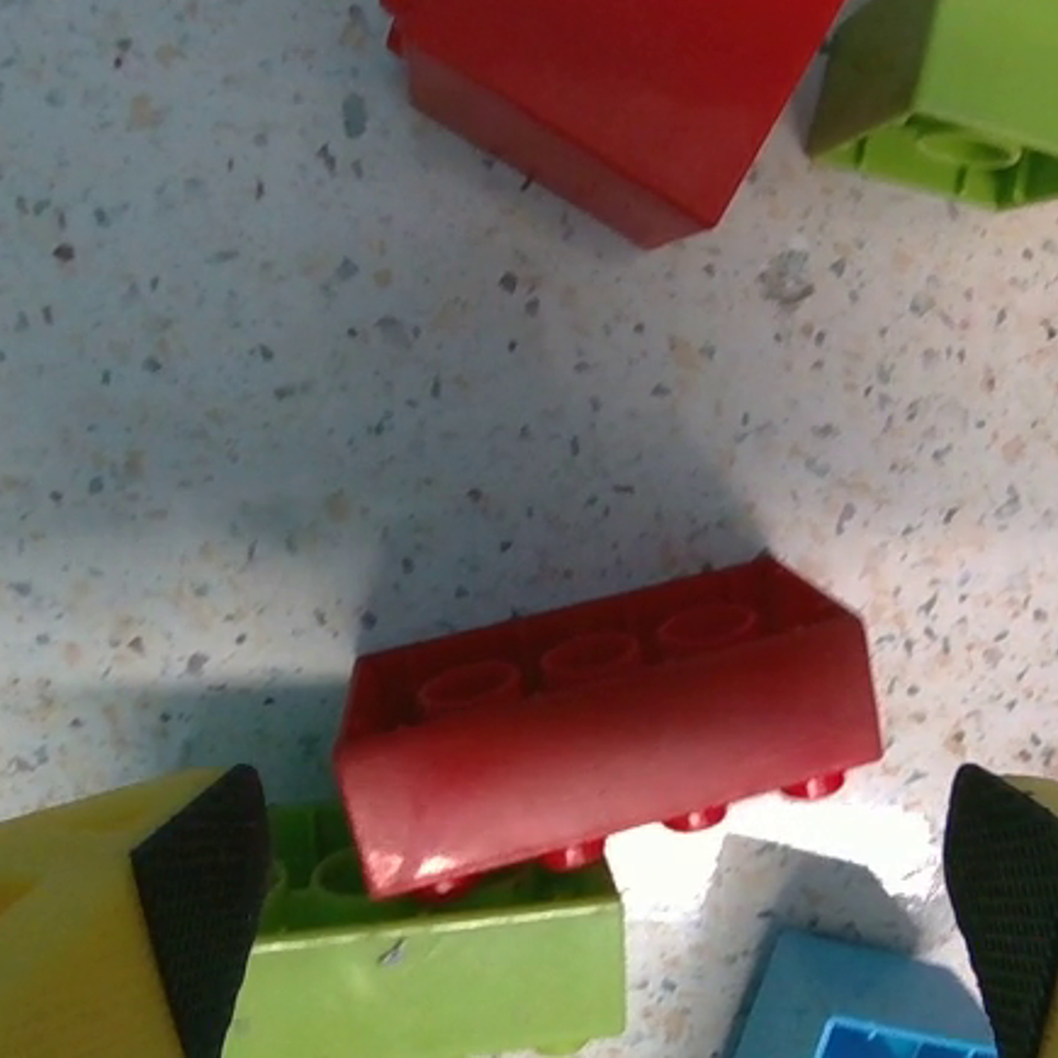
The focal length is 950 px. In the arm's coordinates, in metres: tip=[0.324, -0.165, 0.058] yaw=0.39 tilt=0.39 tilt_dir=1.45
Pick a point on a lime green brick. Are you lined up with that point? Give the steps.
Lime green brick: at (429, 949)
Going straight down, the gripper lands at: (580, 749)
Gap right in the picture ≈ -0.017 m
Gap up in the picture ≈ -0.023 m
Picture right, in the arm's axes = (cos(yaw), sin(yaw)) = (cos(0.39), sin(0.39)) = (0.925, 0.380)
Picture up, in the arm's axes = (-sin(yaw), cos(yaw)) = (-0.380, 0.925)
Move = gap right × picture right + gap up × picture up = -0.017 × (0.925, 0.380) + (-0.023) × (-0.380, 0.925) = (-0.007, -0.028) m
New position = tip + move = (0.324, -0.165) + (-0.007, -0.028) = (0.317, -0.193) m
Distance to move = √((-0.007)² + (-0.028)²) = 0.029 m
Lined up (within 0.02 m)? 0.029 ≥ 0.02, so no
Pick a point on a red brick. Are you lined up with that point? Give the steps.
Red brick: at (609, 721)
Going straight down, the gripper lands at: (580, 749)
Gap right in the picture ≈ 0.004 m
Gap up in the picture ≈ 0.004 m
Picture right, in the arm's axes = (cos(yaw), sin(yaw)) = (cos(0.39), sin(0.39)) = (0.925, 0.380)
Picture up, in the arm's axes = (-sin(yaw), cos(yaw)) = (-0.380, 0.925)
Move = gap right × picture right + gap up × picture up = 0.004 × (0.925, 0.380) + 0.004 × (-0.380, 0.925) = (0.002, 0.005) m
New position = tip + move = (0.324, -0.165) + (0.002, 0.005) = (0.326, -0.160) m
Distance to move = √(0.002² + 0.005²) = 0.005 m
Lined up (within 0.02 m)? 0.005 < 0.02, so yes
